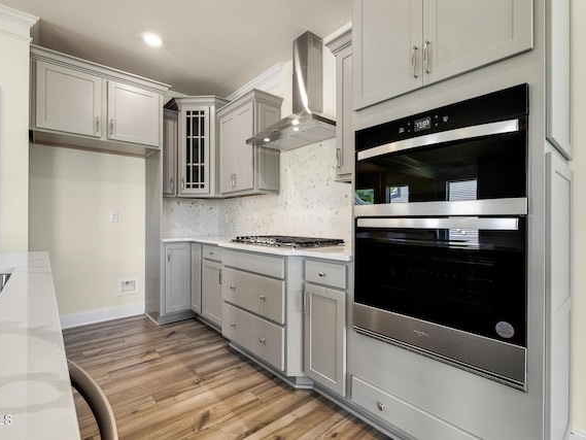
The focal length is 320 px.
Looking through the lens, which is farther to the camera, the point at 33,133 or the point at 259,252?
the point at 33,133

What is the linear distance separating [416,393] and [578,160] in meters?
1.33

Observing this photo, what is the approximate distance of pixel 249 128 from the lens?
10.6ft

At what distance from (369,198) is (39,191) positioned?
322cm

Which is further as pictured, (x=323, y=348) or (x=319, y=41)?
(x=319, y=41)

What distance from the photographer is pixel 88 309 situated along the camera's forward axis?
3462 mm

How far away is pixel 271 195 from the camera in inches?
137

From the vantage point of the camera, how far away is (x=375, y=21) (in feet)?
5.33

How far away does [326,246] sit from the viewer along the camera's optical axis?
2.27m

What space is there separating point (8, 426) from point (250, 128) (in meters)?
3.09

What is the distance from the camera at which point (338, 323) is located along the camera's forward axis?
1.82 metres

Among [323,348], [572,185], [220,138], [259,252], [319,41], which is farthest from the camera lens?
[220,138]

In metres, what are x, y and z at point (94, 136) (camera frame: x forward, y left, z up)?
(3.00, 1.81, 0.76)

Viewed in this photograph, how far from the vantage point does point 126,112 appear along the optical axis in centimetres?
317

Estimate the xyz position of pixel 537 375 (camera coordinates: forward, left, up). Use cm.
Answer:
(109, -86, -55)

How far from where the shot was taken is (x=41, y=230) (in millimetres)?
3195

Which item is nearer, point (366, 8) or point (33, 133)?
point (366, 8)

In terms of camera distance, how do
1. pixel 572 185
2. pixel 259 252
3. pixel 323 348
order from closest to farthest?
pixel 572 185 → pixel 323 348 → pixel 259 252

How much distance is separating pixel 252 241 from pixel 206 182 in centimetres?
138

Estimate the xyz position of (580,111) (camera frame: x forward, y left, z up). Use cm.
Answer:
(145, -135, 51)

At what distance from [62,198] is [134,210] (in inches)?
26.2

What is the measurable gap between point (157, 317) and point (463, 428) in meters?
3.03

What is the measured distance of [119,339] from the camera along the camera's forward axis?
3.02m
